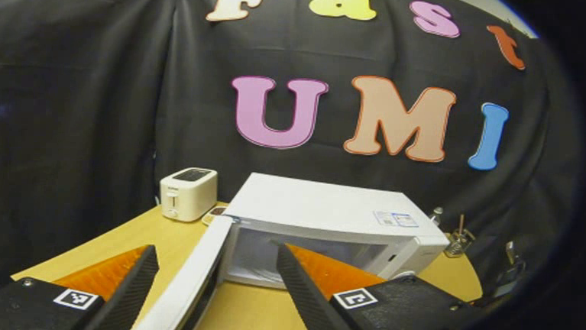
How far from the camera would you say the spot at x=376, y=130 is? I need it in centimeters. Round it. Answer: 72
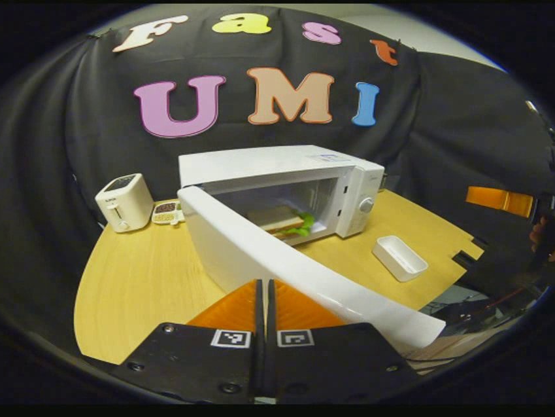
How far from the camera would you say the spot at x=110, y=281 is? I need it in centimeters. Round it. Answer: 33
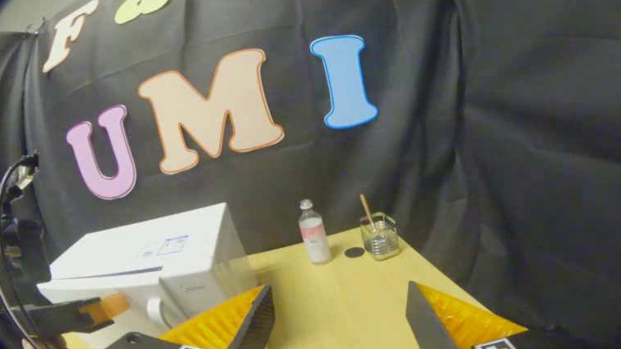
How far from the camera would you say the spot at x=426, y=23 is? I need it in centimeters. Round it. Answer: 65
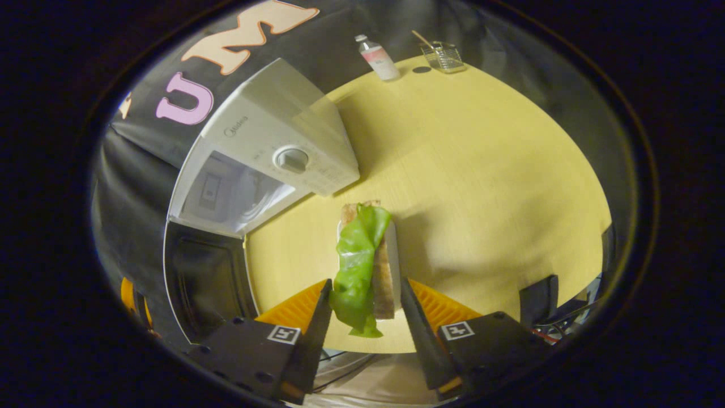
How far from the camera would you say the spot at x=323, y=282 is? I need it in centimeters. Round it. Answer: 14
